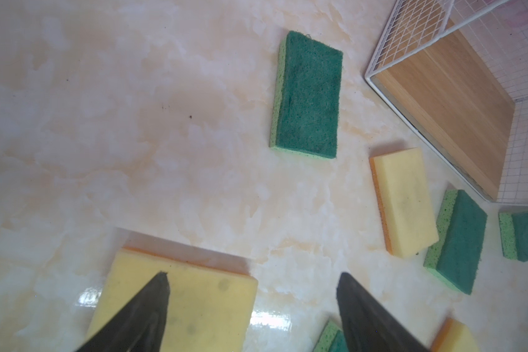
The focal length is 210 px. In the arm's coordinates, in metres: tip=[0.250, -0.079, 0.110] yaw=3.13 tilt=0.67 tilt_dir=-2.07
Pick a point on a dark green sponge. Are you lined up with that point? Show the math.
Dark green sponge: at (452, 258)
Where the gripper would land if lowered vertically: (208, 238)
Gap right in the picture ≈ 0.315 m
Gap up in the picture ≈ -0.041 m
Picture right, in the arm's axes = (cos(yaw), sin(yaw)) = (cos(3.13), sin(3.13)) = (-1.000, 0.012)
Picture up, in the arm's axes = (-sin(yaw), cos(yaw)) = (-0.012, -1.000)
Move = gap right × picture right + gap up × picture up = 0.315 × (-1.000, 0.012) + (-0.041) × (-0.012, -1.000) = (-0.315, 0.045) m
Target = tip + move = (0.250, -0.079) + (-0.315, 0.045) = (-0.065, -0.034) m
Distance to move = √((-0.315)² + 0.045²) = 0.318 m
Lined up (within 0.02 m)? 0.318 ≥ 0.02, so no
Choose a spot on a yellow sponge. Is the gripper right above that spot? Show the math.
Yellow sponge: at (396, 168)
Where the gripper would land if lowered vertically: (208, 238)
Gap right in the picture ≈ 0.219 m
Gap up in the picture ≈ 0.066 m
Picture right, in the arm's axes = (cos(yaw), sin(yaw)) = (cos(3.13), sin(3.13)) = (-1.000, 0.012)
Picture up, in the arm's axes = (-sin(yaw), cos(yaw)) = (-0.012, -1.000)
Move = gap right × picture right + gap up × picture up = 0.219 × (-1.000, 0.012) + 0.066 × (-0.012, -1.000) = (-0.220, -0.063) m
Target = tip + move = (0.250, -0.079) + (-0.220, -0.063) = (0.030, -0.142) m
Distance to move = √((-0.220)² + (-0.063)²) = 0.229 m
Lined up (within 0.02 m)? 0.229 ≥ 0.02, so no
